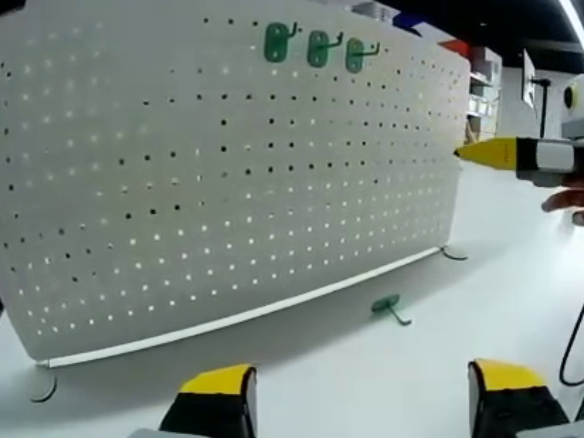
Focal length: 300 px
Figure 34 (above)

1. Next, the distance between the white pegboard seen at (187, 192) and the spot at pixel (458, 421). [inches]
13.2 inches
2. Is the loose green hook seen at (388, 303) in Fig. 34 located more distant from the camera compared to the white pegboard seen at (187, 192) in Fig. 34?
yep
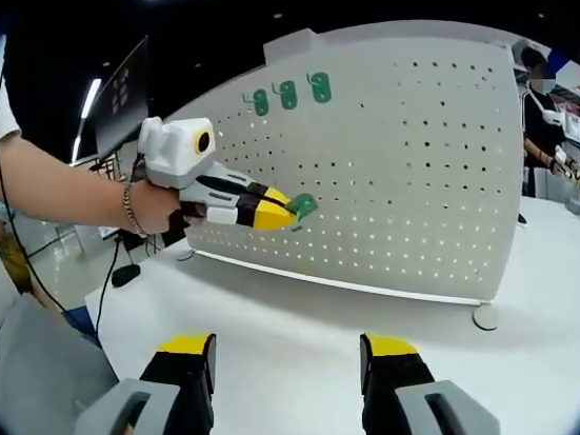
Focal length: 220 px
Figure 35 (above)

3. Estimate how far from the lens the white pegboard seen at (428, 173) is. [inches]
9.3 inches
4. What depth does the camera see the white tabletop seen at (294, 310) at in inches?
12.9 inches
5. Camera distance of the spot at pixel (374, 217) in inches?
11.7 inches
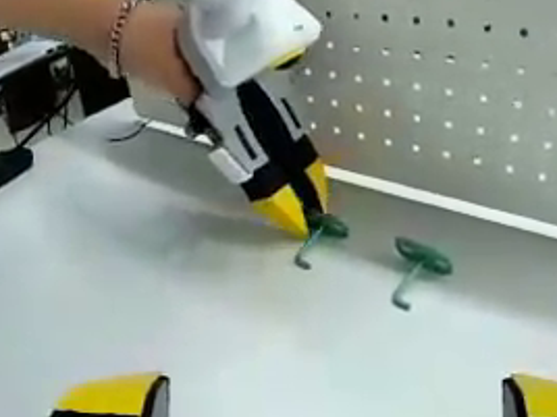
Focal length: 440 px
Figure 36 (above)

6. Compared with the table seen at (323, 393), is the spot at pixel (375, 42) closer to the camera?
nope
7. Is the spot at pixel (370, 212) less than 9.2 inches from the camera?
nope
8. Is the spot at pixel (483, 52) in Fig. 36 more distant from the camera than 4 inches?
yep
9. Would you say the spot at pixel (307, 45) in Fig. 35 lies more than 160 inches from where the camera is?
nope
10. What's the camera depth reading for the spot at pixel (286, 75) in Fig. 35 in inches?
11.1 inches
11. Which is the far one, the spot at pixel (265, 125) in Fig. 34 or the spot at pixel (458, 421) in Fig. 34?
the spot at pixel (265, 125) in Fig. 34
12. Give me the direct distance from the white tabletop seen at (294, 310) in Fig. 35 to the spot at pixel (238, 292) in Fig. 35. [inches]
4.8 inches
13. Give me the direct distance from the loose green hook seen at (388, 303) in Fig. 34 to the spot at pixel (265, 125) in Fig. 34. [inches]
10.5 inches
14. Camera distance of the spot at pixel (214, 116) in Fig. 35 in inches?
14.9 inches
